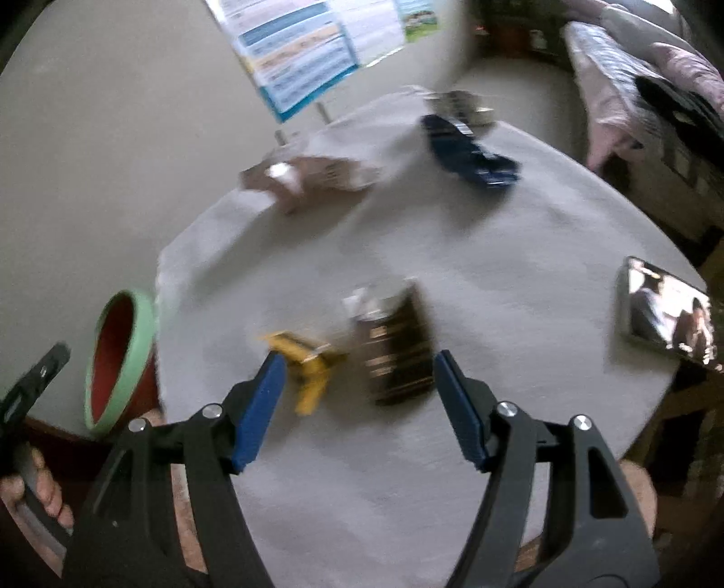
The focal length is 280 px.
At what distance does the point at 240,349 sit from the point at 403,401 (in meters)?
0.158

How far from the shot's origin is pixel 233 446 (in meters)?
0.065

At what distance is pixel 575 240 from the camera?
188 millimetres

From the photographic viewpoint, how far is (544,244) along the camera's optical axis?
19.8cm

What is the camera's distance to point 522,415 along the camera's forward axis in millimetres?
69

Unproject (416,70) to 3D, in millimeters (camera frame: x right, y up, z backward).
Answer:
(260, 991, -983)

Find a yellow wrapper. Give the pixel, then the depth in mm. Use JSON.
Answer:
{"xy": [307, 366], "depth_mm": 172}

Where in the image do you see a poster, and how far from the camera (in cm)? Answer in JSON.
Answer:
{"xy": [302, 49], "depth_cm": 55.9}

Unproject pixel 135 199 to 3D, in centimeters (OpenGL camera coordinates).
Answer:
(-46.7, 17.7, -41.6)

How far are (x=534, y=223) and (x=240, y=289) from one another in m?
0.299

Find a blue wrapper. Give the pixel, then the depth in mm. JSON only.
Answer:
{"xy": [467, 154], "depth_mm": 238}

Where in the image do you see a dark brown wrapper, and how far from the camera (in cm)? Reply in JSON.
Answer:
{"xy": [397, 348], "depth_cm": 17.9}

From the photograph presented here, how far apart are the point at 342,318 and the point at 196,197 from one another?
530 millimetres

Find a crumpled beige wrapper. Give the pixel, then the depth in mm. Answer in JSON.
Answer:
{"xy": [312, 176], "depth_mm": 275}

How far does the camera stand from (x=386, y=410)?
17.8cm

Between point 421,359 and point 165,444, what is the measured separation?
5.86 inches

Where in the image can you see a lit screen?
(665,312)

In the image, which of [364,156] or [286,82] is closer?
[364,156]

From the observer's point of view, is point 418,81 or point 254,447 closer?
point 254,447

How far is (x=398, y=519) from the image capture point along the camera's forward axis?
13.5cm

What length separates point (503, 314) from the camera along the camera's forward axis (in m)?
0.184

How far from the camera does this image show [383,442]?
167 millimetres
